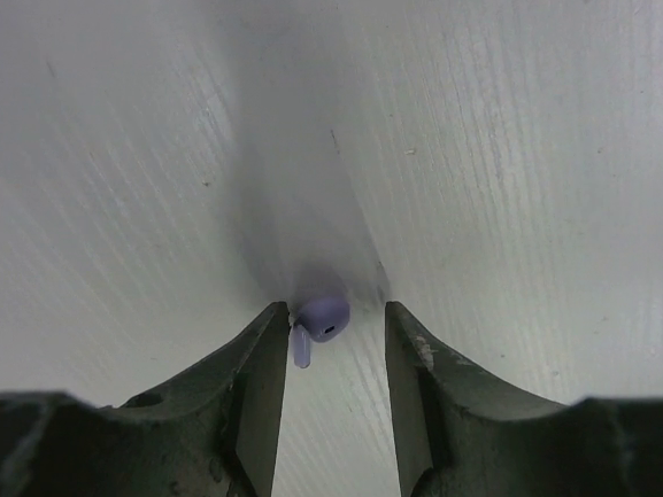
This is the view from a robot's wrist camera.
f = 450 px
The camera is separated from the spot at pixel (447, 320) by 15.5 cm.
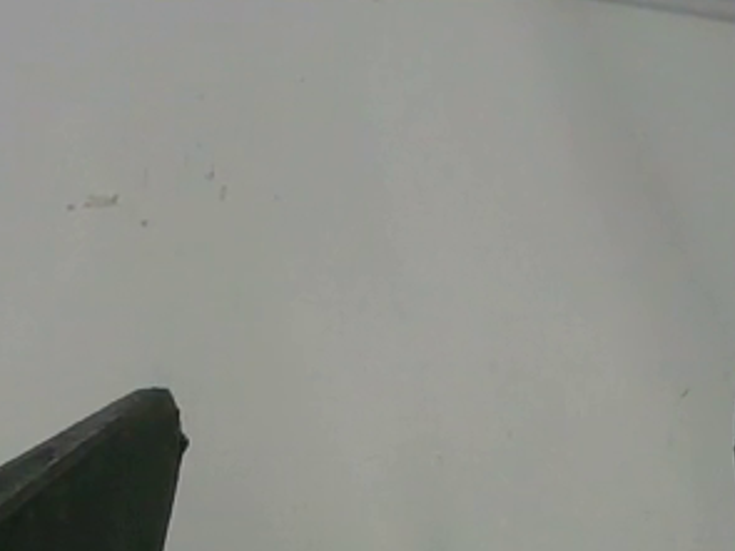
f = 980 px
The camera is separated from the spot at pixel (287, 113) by 63.0 cm.
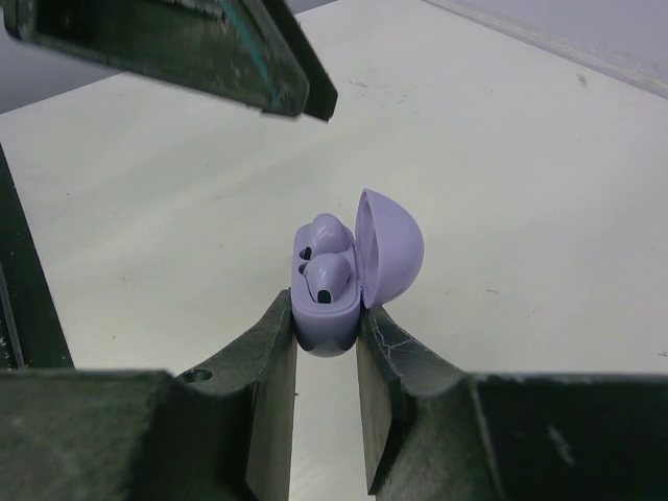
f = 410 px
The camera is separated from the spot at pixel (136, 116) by 53.3 cm.
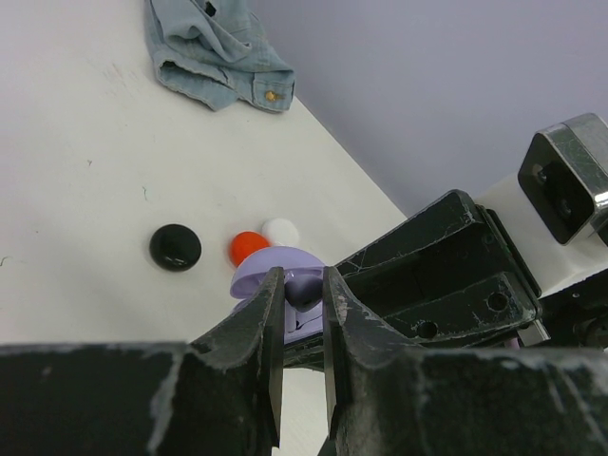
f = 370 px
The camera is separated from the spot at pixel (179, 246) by 35.6 cm.
